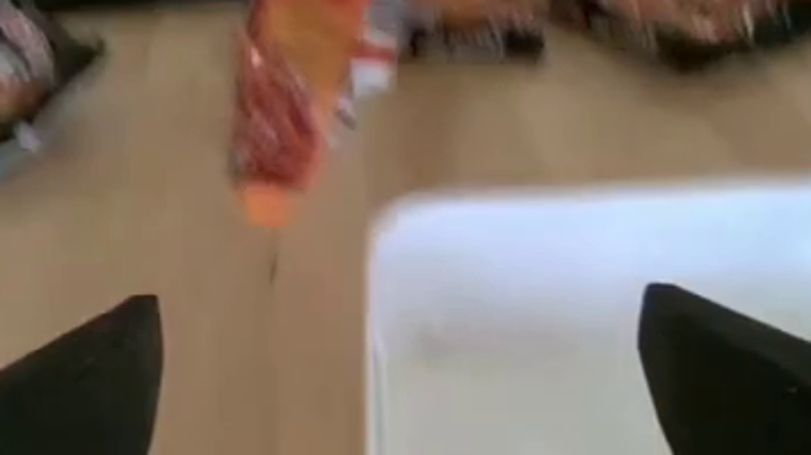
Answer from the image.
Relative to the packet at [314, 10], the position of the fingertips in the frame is lower.
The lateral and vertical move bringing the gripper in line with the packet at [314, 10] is 12 mm to the left and 33 mm up.
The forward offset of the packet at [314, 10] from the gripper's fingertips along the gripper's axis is 127 mm.
